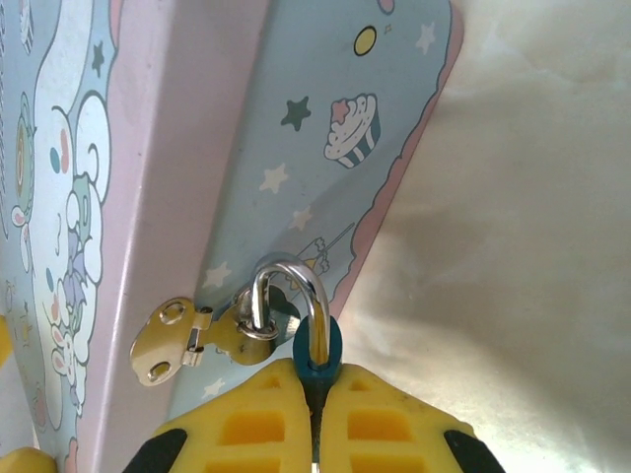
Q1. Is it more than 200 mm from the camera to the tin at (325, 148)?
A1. no

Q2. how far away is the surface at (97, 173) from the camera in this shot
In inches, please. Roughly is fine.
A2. 3 in

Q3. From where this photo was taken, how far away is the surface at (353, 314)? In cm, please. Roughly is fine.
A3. 13 cm

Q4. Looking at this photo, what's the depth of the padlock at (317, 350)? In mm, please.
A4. 85 mm

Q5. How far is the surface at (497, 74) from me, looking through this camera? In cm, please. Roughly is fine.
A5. 9 cm

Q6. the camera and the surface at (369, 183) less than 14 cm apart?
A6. yes

